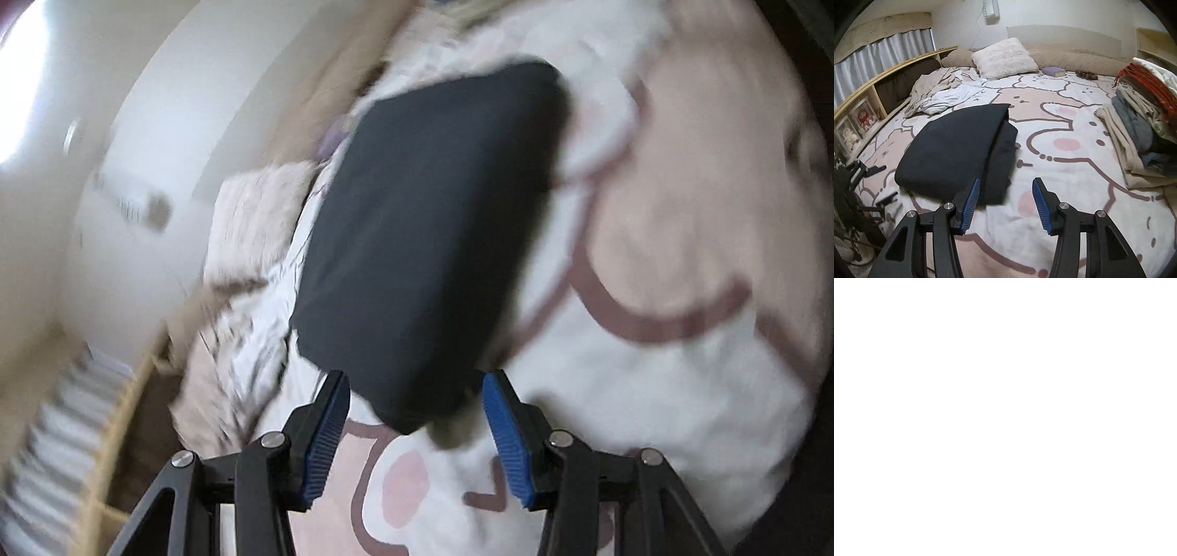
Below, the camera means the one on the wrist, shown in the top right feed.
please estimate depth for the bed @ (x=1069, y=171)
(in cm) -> The image puts the bed @ (x=1069, y=171) at a depth of 22 cm.
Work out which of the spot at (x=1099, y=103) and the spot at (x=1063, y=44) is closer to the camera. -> Of the spot at (x=1063, y=44) and the spot at (x=1099, y=103), the one nearer the lens is the spot at (x=1099, y=103).
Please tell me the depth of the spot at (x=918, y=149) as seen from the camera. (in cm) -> From the lens, the spot at (x=918, y=149) is about 25 cm away.
